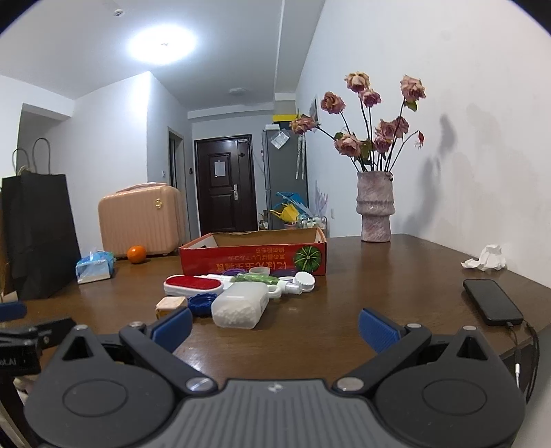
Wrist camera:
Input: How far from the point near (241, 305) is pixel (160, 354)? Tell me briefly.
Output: About 0.26 m, straight-line.
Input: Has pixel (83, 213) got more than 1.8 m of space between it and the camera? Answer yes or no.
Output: Yes.
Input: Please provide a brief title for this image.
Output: Robot Gripper Facing a Cluttered Wooden Table
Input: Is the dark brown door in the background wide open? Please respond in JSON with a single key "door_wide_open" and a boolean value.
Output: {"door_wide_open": false}
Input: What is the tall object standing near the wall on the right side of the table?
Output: A vase of pink flowers
